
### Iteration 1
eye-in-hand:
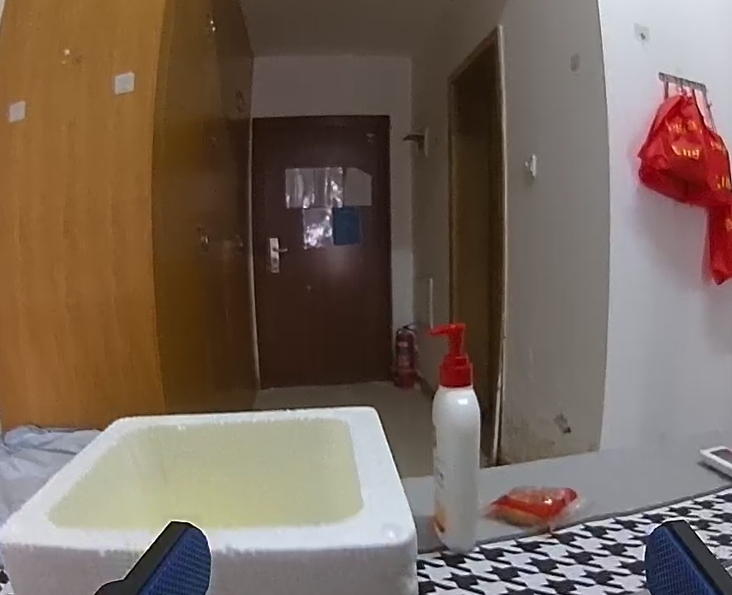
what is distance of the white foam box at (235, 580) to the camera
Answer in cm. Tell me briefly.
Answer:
It's about 16.6 cm away.

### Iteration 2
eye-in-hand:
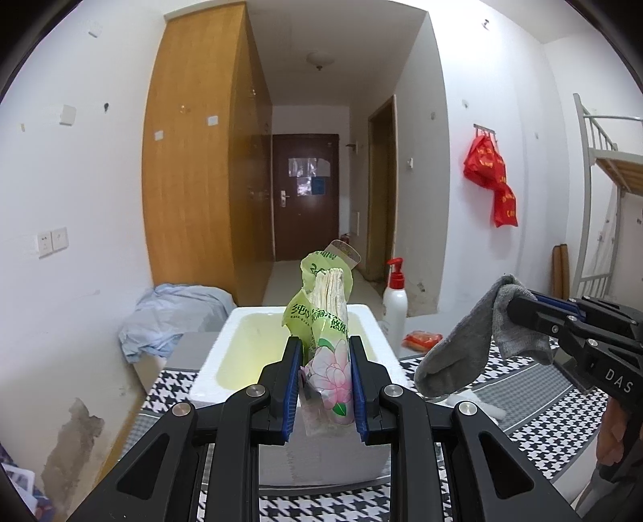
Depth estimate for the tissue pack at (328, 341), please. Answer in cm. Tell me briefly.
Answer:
I'd say 9.5 cm.
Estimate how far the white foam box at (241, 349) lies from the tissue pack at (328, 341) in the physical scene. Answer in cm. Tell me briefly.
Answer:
Just about 21.1 cm.
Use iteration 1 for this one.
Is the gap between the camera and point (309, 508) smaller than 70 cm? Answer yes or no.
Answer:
Yes.

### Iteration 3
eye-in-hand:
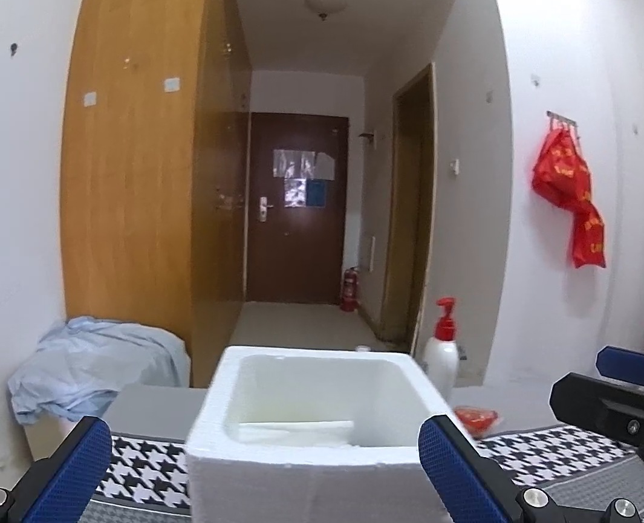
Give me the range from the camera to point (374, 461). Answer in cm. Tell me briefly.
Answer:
Depth: 18.4 cm.
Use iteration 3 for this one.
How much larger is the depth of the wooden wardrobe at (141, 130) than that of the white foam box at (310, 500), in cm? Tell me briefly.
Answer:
It's 109.1 cm deeper.
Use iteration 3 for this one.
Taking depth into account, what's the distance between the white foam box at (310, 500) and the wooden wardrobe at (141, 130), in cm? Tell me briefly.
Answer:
Approximately 144.8 cm.
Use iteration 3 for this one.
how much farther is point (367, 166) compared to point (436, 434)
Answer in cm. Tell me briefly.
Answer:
Roughly 365.9 cm farther from the camera.
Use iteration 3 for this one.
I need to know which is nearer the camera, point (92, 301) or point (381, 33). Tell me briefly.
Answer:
I'd say point (92, 301).
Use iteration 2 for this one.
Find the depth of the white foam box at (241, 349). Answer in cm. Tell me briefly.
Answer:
It's about 27.2 cm away.
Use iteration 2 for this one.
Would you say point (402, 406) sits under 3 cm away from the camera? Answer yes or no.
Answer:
No.
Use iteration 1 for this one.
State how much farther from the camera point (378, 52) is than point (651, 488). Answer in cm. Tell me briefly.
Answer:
That's about 331.7 cm.
